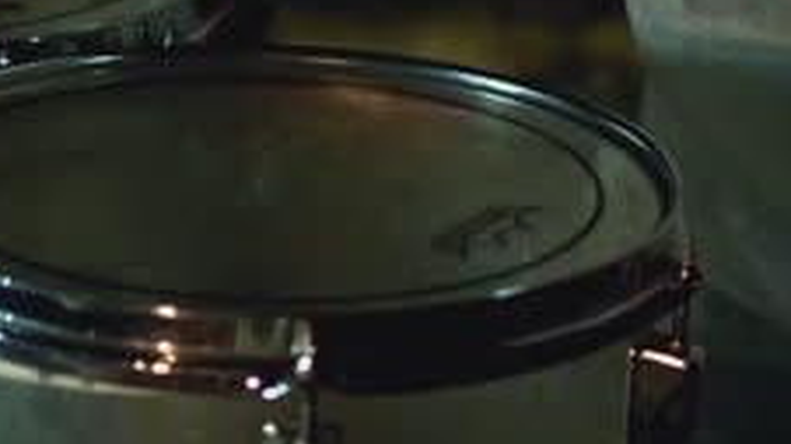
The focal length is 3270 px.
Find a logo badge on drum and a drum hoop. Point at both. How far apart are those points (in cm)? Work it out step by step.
Logo badge on drum: pixel (488, 232), depth: about 132.8 cm
Drum hoop: pixel (271, 330), depth: about 119.7 cm
Difference across the image: about 10.2 cm
Depth difference = 132.8 - 119.7 = 13.1 cm
Distance = sqrt(difference across the image^2 + depth difference^2) = sqrt(10.2^2 + 13.1^2) = 16.6 cm
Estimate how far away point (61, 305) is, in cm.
122.0
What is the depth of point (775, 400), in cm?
162.9
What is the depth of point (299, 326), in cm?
119.4
